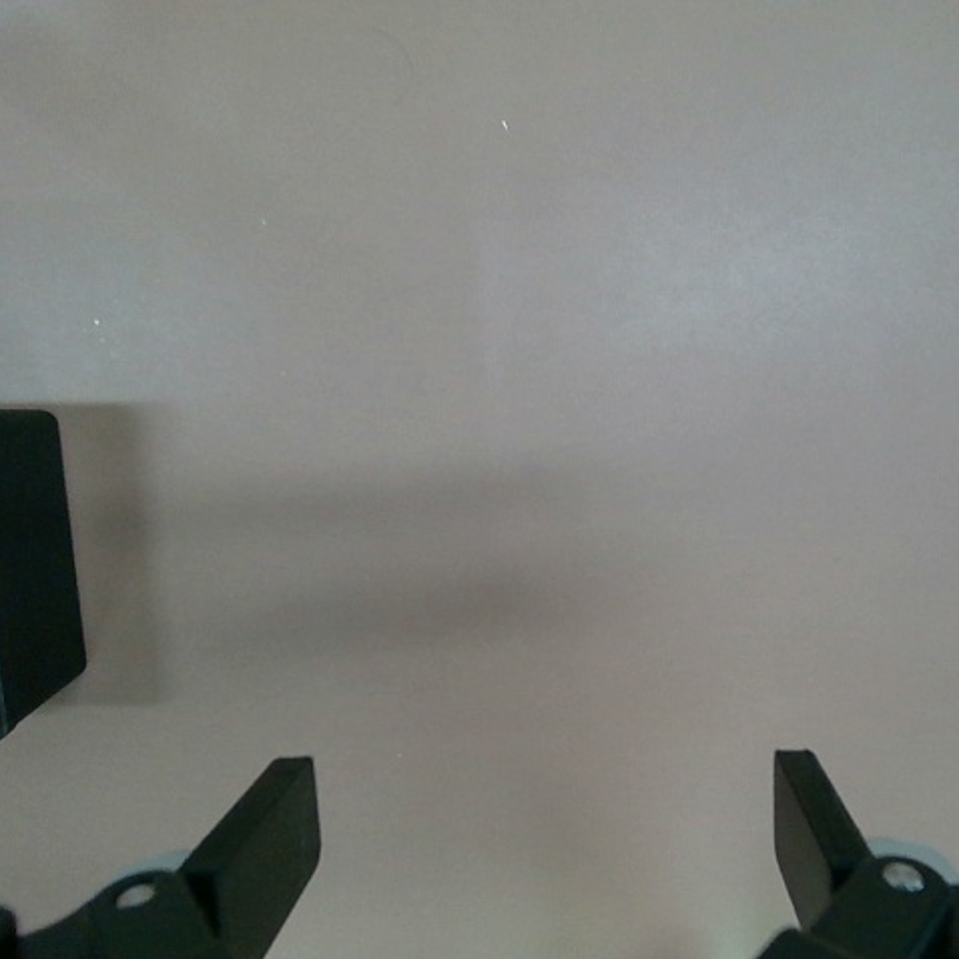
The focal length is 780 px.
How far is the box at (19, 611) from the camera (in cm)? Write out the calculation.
True size ≈ 23.0 cm
Edge pixels: (19, 410), (19, 723)
Size in the image = 723 - 410 = 313 px
Depth = focal length · true size / size in the image = 780 · 23.0 / 313 = 57.3 cm
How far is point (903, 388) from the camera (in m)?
0.600
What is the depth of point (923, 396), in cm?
60.1
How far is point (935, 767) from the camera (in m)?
0.649
